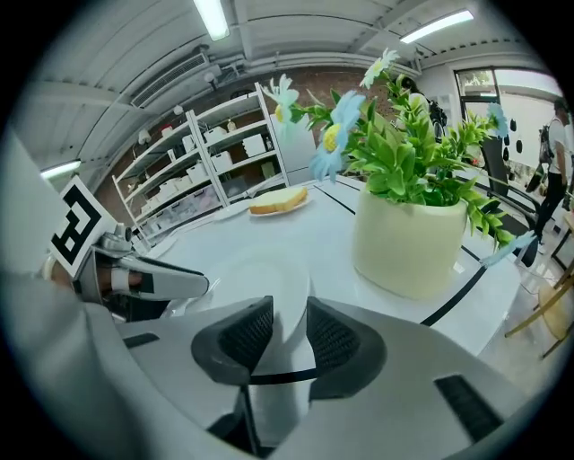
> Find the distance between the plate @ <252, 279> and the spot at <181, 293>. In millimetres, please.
78 millimetres
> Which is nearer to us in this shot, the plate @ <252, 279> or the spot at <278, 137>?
The plate @ <252, 279> is closer to the camera.
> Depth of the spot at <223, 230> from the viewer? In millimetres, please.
Somewhere near 327 millimetres.
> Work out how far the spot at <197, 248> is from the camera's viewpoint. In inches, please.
That's 11.1 inches.
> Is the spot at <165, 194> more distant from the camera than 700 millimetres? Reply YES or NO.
YES
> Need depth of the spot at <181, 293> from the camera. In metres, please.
I'd say 0.111 metres.
